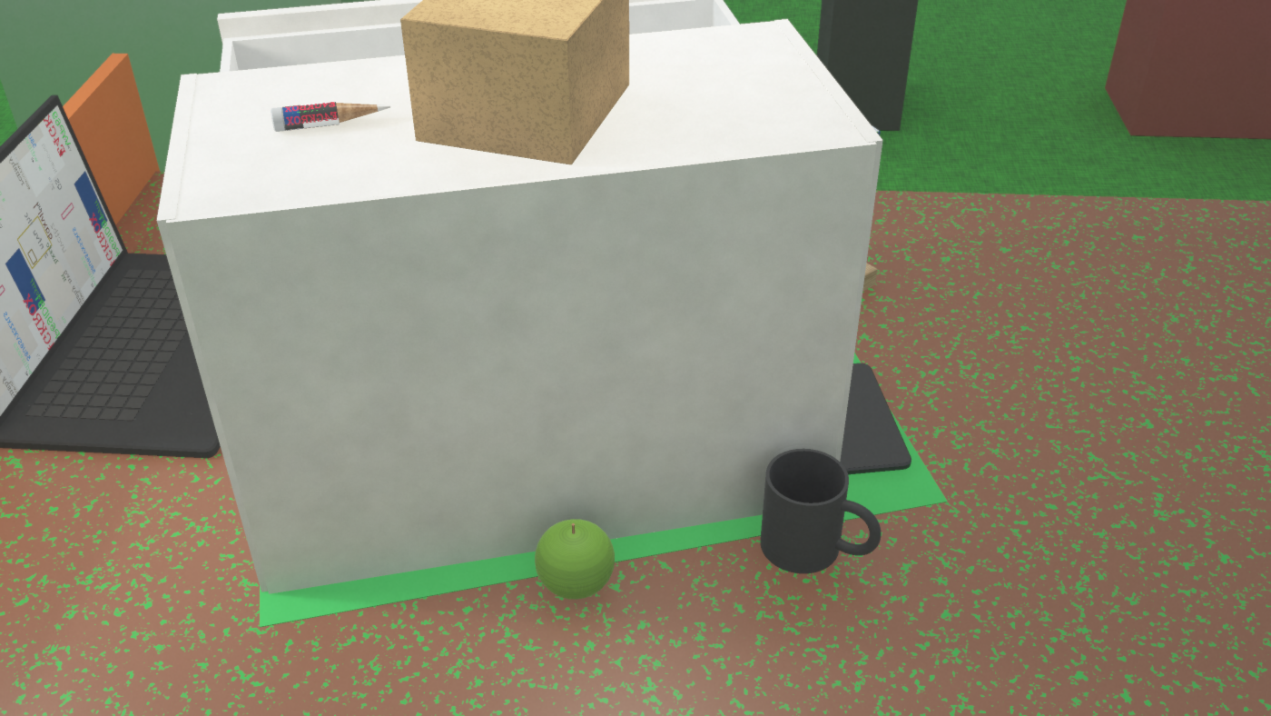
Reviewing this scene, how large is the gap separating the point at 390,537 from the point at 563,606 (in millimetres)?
160

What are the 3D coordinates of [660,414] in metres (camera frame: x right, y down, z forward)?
(0.021, 0.048, 1.044)

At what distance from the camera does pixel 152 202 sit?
1.60m

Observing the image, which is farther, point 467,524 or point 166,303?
point 166,303

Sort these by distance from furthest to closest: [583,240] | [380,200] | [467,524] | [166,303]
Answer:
[166,303] > [467,524] > [583,240] > [380,200]

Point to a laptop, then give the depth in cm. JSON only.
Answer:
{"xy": [86, 315], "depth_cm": 137.9}

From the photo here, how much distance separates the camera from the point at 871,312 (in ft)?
4.59

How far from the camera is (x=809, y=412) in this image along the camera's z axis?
42.48 inches

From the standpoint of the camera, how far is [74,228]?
1.38 m

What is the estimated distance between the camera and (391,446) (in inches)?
39.46

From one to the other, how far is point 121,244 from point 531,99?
799 millimetres

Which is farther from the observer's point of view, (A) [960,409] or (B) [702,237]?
(A) [960,409]

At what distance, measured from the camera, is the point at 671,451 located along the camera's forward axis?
3.517 feet

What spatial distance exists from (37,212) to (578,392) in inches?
26.94

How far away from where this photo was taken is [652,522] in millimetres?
1121

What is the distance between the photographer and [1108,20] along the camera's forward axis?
12.363 feet

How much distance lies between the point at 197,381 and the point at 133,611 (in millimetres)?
299

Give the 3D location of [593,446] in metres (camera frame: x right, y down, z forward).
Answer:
(-0.036, 0.075, 1.049)

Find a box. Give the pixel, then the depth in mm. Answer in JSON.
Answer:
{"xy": [516, 73], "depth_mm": 869}
